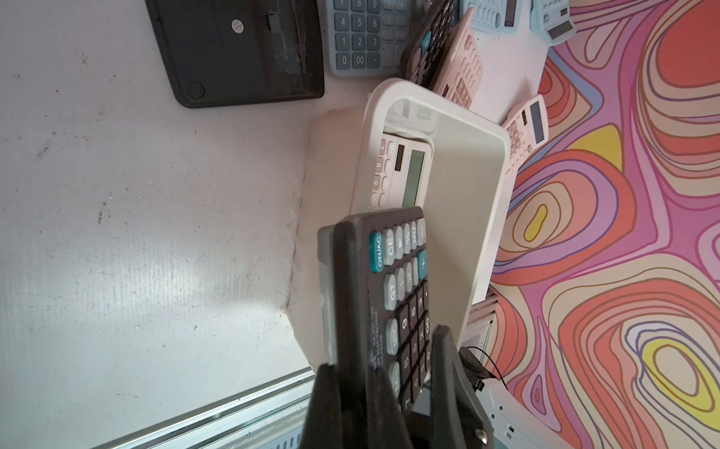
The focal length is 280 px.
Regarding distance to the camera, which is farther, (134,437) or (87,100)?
(134,437)

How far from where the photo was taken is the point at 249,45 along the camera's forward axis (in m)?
0.249

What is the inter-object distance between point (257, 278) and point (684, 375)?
76.5cm

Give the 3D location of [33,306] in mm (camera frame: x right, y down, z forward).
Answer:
(-253, 60, 232)

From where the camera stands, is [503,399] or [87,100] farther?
[503,399]

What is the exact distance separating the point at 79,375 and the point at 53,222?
0.132 meters

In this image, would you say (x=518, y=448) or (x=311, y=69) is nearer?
(x=311, y=69)

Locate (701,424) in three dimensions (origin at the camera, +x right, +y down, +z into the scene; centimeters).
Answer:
(61.6, 33.8, 48.7)

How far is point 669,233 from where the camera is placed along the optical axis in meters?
0.512

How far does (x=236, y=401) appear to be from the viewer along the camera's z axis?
14.27 inches

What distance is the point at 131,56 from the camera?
22.7cm

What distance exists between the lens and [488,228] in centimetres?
34.0

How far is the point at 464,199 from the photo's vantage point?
35.8cm

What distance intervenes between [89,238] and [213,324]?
0.444 ft

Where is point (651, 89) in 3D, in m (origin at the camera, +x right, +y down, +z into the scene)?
(0.569, -0.247, 0.529)

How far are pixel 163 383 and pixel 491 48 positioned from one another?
64.3 cm

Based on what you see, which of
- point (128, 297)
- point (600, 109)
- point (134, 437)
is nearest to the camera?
point (128, 297)

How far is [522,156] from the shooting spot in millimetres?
604

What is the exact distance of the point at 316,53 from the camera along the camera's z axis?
295 mm

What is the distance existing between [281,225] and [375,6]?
25.2cm

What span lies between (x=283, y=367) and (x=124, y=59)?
354 millimetres

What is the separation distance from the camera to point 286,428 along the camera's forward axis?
42.3 cm

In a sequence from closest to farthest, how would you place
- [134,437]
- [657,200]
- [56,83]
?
[56,83] < [134,437] < [657,200]
